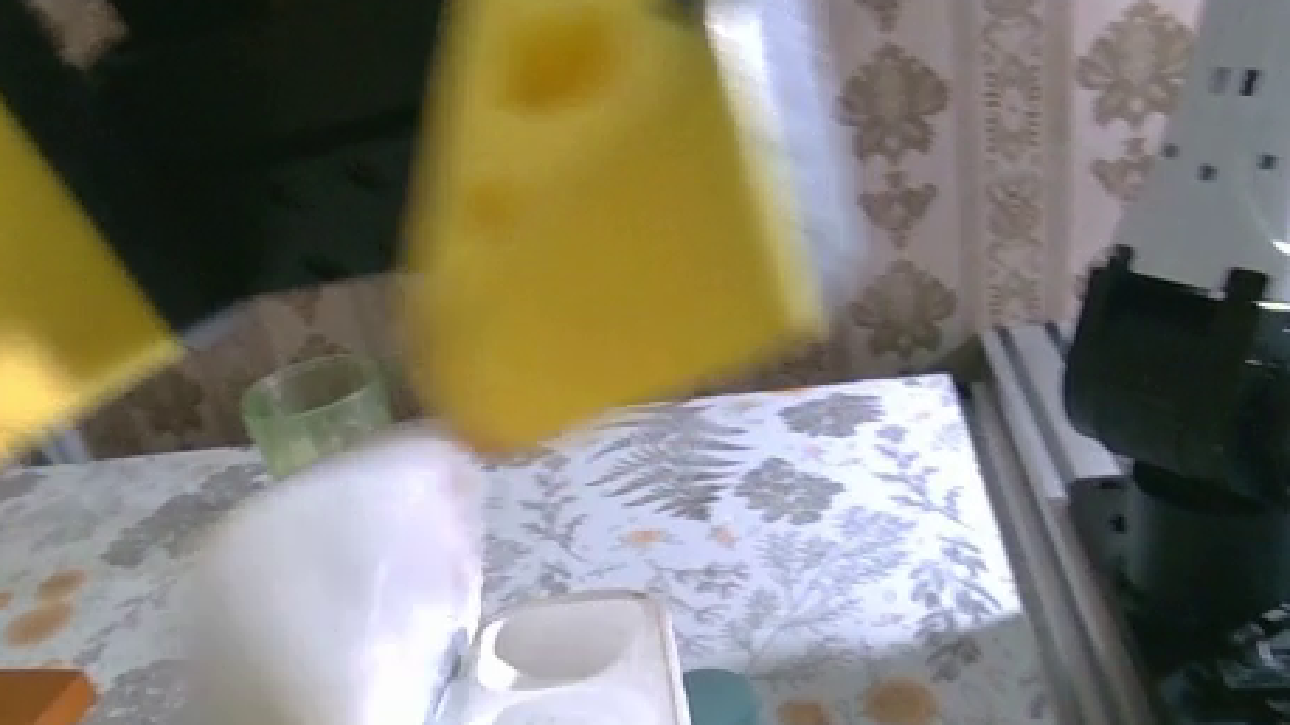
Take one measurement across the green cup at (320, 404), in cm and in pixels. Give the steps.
Actual size ≈ 8.2 cm
Edge pixels: (250, 437), (383, 376)
Size in pixels = √((383 - 250)² + (437 - 376)²) = 146 px
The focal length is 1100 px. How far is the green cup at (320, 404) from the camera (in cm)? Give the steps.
Depth = focal length × actual size / size in pixels = 1100 × 8.2 / 146 = 61.8 cm
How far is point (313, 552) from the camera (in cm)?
7.8
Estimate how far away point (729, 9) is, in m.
0.086
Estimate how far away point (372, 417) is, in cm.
62.4
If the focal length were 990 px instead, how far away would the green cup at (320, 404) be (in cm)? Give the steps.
Depth = focal length × actual size / size in pixels = 990 × 8.2 / 146 = 55.6 cm
